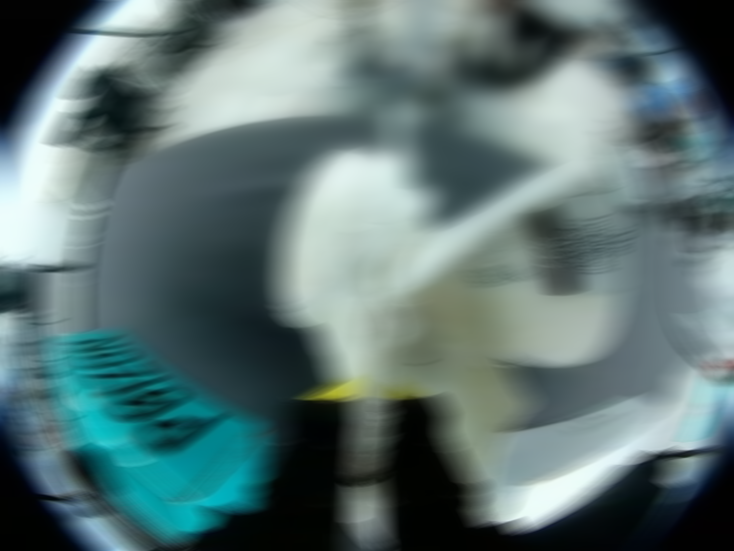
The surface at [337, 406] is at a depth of 87 mm.
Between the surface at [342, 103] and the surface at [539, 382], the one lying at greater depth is the surface at [342, 103].
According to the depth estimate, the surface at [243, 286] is 253 mm from the camera.
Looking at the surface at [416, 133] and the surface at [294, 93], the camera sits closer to the surface at [416, 133].
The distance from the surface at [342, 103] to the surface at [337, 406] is 1076 mm.
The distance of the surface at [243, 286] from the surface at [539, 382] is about 378 mm.
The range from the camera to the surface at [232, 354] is 249 mm.
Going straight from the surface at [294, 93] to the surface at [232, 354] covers 1541 mm.
